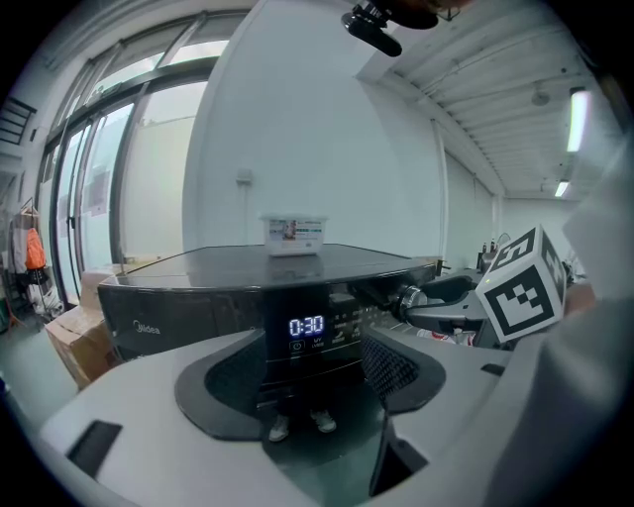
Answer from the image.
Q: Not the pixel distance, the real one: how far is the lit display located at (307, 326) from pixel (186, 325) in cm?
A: 13.4
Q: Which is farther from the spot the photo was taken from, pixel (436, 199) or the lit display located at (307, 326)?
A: pixel (436, 199)
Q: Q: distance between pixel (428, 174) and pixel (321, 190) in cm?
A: 128.4
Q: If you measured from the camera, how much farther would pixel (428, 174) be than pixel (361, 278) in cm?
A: 108.9
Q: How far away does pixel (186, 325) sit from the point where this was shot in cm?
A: 12.1
